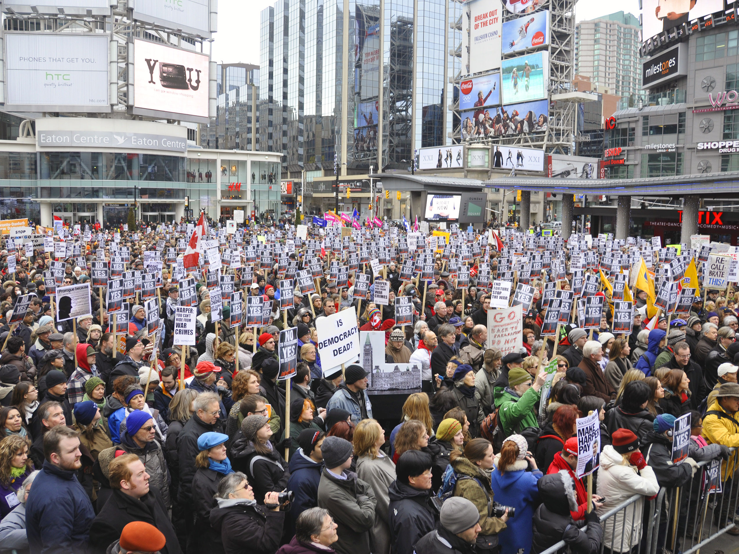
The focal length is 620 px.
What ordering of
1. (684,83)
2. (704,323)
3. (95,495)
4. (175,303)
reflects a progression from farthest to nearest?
(684,83), (175,303), (704,323), (95,495)

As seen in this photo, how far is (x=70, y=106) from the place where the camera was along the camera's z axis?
56.3 m

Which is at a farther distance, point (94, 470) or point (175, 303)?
point (175, 303)

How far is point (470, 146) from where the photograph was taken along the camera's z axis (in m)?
68.9

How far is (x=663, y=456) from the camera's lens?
204 inches

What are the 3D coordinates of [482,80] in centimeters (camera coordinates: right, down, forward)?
(1376, -2390, 7520)

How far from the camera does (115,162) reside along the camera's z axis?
6036cm

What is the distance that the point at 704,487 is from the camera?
229 inches

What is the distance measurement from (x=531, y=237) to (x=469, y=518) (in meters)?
28.7

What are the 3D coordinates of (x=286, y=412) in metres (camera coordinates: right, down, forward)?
(-0.87, 1.43, 6.55)

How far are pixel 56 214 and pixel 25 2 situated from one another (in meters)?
18.6

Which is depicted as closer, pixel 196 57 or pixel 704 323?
pixel 704 323

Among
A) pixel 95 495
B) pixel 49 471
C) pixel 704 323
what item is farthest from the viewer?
pixel 704 323

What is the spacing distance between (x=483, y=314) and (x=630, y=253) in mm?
12844

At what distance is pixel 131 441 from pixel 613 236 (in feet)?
158

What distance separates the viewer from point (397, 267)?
64.4ft

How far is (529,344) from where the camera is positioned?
1070 centimetres

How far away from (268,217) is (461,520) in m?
73.3

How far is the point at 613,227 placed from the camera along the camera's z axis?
180ft

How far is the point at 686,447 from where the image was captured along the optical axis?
5.43 m

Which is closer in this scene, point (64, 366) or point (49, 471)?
point (49, 471)

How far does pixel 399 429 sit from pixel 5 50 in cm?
6193

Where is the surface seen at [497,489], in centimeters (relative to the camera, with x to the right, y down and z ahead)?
(99, 164, 477)
